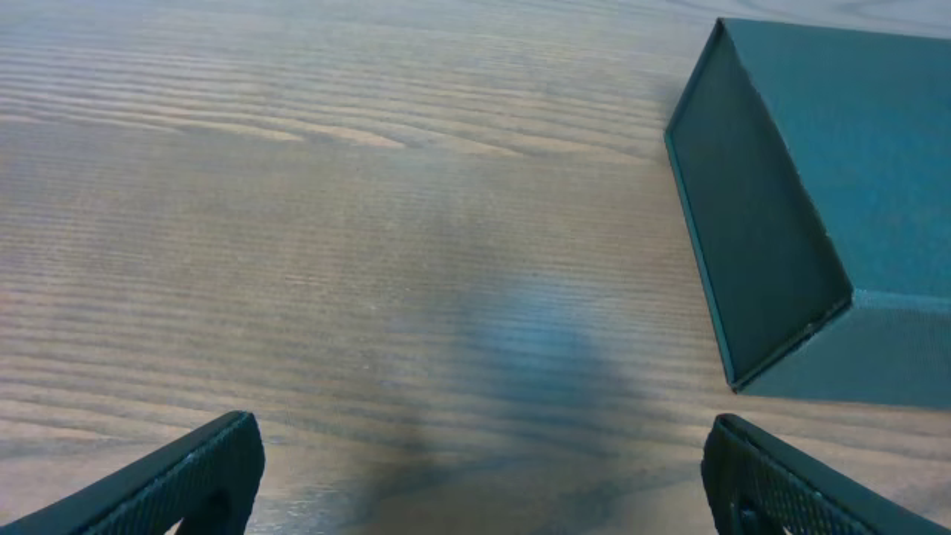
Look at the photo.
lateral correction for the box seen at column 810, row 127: right 14 cm
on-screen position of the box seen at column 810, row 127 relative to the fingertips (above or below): above
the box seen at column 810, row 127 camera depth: 21 cm
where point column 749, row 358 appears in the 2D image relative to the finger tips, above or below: above
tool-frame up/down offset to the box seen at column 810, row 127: up 4 cm
